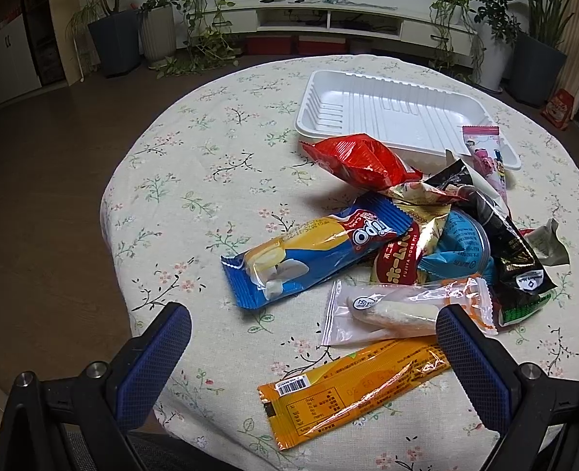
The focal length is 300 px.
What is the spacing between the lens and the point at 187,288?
215mm

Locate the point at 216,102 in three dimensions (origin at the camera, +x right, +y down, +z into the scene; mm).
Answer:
(-113, -200, 415)

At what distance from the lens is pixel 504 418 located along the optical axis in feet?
0.17

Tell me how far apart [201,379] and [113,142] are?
1531 millimetres

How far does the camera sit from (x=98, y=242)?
93.4 cm

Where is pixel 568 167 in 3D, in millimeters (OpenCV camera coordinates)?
(454, -106, 322)

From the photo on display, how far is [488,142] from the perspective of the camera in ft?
0.76

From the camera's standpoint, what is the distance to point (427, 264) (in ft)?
0.61

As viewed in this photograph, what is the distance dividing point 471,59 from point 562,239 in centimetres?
209.9

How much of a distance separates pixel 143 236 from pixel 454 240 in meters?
0.25

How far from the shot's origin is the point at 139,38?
5.893 ft

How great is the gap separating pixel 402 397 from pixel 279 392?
0.247ft

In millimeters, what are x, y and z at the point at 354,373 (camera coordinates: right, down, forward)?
(37, 83, 162)

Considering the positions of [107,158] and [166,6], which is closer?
[107,158]

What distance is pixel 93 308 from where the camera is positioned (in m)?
0.78

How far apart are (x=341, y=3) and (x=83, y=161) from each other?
1903mm

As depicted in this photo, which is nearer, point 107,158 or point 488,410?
point 488,410

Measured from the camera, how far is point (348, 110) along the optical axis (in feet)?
1.26

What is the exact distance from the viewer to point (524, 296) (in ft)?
0.53

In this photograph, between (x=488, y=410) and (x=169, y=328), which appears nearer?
(x=488, y=410)

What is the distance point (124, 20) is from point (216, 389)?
249.4cm

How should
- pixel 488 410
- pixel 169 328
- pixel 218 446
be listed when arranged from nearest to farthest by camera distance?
pixel 488 410 < pixel 169 328 < pixel 218 446

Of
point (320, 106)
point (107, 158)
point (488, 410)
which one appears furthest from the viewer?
point (107, 158)
